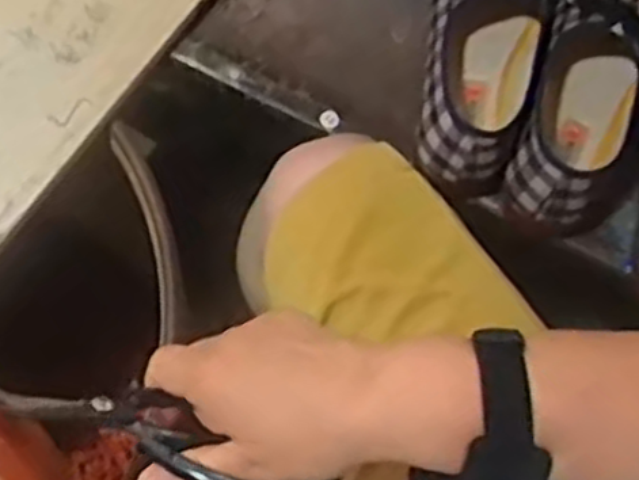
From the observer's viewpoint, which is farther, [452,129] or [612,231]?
[612,231]

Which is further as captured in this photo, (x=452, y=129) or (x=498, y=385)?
(x=452, y=129)

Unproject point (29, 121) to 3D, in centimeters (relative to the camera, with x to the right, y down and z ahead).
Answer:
(-20.8, -8.5, 64.7)

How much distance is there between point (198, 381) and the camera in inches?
17.82

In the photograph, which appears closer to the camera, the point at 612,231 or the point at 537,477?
the point at 537,477

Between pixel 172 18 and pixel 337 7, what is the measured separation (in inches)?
5.51

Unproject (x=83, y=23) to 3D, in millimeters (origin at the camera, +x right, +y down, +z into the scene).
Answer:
(-176, -161, 673)

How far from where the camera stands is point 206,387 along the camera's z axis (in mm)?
449

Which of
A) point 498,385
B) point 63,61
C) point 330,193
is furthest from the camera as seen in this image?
point 63,61

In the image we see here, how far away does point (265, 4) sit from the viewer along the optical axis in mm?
733

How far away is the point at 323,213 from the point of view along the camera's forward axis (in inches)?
23.38

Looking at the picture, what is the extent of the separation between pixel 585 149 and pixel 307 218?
238mm

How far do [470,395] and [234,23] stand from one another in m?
0.397

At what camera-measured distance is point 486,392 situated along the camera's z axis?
1.416 feet

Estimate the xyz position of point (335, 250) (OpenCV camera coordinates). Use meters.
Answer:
(0.010, 0.006, 0.594)

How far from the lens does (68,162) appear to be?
642 mm

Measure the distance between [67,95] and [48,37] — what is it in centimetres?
5.0

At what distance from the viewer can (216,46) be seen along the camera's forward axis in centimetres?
70.6

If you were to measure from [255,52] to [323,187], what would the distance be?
16.9 cm

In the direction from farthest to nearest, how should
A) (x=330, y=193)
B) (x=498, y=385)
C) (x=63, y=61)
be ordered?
(x=63, y=61) > (x=330, y=193) > (x=498, y=385)

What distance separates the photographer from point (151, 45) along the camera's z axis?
0.669 meters

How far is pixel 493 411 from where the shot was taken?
1.411 ft

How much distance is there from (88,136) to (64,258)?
422mm
